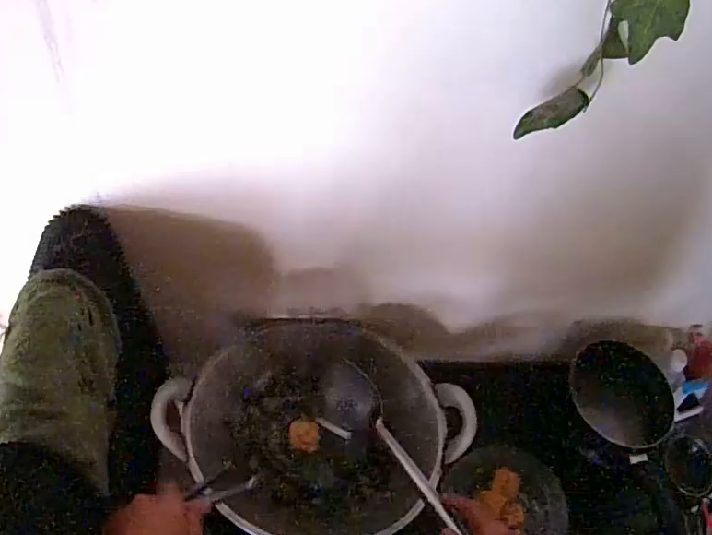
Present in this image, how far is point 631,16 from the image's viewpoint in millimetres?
384

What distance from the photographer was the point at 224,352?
71.5 cm

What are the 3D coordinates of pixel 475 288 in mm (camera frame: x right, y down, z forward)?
(164, 26, 768)

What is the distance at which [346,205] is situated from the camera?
0.669m

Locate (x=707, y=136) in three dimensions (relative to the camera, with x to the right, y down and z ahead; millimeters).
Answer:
(525, -199, 700)

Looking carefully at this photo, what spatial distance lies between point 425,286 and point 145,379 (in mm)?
378

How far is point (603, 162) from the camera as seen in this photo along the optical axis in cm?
68.9

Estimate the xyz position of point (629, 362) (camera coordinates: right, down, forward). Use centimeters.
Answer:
(45.1, 13.7, 83.7)

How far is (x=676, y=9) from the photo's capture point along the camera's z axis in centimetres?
35.9

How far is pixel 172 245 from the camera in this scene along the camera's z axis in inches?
25.36

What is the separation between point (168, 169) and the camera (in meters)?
0.586

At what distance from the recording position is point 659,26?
0.371 metres

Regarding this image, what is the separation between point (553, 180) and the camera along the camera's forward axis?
27.12 inches
